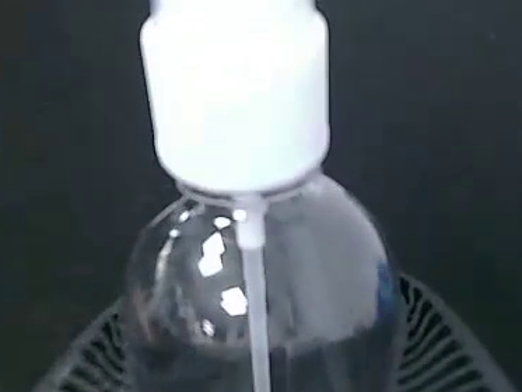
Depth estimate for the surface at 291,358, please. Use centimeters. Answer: Depth: 9.8 centimeters.
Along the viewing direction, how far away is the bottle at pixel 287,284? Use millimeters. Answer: 95 millimeters, roughly.
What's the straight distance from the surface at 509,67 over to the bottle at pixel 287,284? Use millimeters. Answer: I'd say 312 millimeters.
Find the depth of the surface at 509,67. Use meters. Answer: I'd say 0.360 meters.
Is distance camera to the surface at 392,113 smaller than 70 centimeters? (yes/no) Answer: Yes
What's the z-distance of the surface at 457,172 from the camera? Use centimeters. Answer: 29.8 centimeters from the camera.
